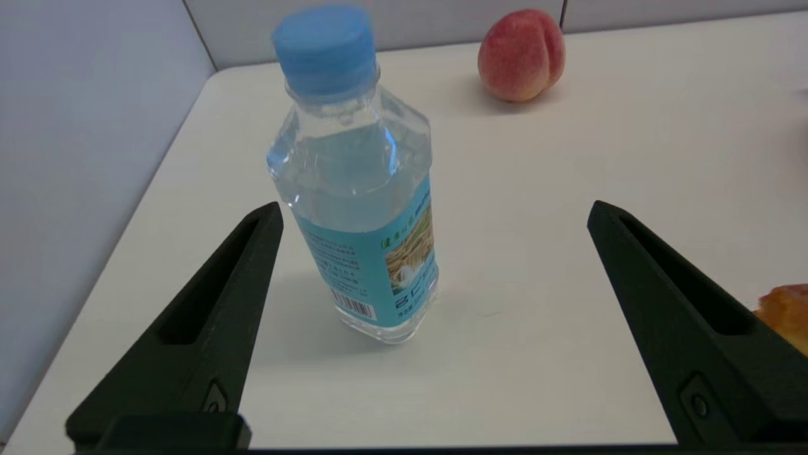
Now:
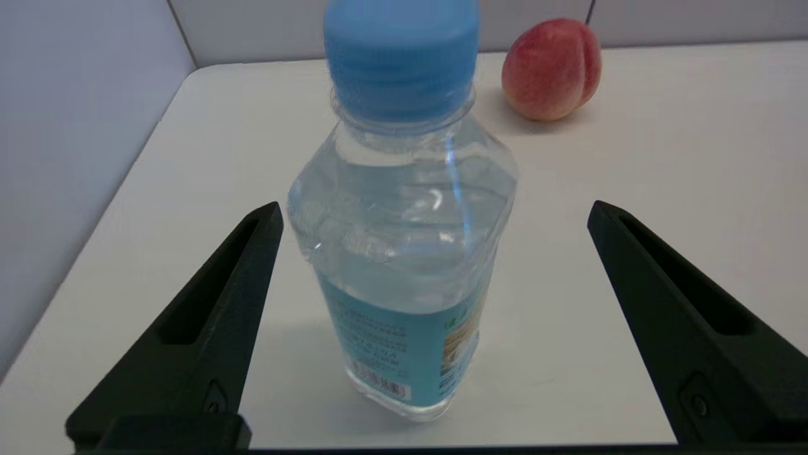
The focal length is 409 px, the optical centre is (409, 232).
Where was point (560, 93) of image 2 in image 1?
[526, 76]
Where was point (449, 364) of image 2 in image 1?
[398, 284]
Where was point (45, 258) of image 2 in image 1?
[99, 229]
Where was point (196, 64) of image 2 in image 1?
[215, 68]
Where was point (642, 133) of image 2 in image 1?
[607, 108]
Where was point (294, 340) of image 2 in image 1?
[294, 287]
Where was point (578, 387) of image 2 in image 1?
[523, 316]
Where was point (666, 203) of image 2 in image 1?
[619, 168]
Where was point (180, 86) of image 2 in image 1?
[202, 89]
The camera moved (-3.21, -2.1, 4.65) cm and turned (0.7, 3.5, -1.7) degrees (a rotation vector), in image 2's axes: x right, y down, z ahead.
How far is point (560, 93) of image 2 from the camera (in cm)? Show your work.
In image 1: (526, 76)
Lens distortion: small
With the camera's turn undone = (526, 76) rotated by (-0.7, -3.5, 1.7) degrees = (503, 87)
Shift in x = 503 - 560 = -57 px
Pixels from centre = 503 - 409 = 94 px
Depth = (focal length * move right - pixels from centre * move ahead) / shift = (409 * (-3.21) - 94 * 4.65) / (-57) = (-1312.89 - 437.1) / (-57) = -1749.99 / (-57) = 30.7 cm
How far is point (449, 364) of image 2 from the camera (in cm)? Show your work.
In image 1: (398, 284)
Lens distortion: small
With the camera's turn undone = (398, 284) rotated by (-0.7, -3.5, 1.7) degrees = (371, 289)
Shift in x = 371 - 449 = -78 px
Pixels from centre = 371 - 409 = -38 px
Depth = (focal length * move right - pixels from centre * move ahead) / shift = (409 * (-3.21) - (-38) * 4.65) / (-78) = (-1312.89 - (-176.7)) / (-78) = -1136.19 / (-78) = 14.6 cm
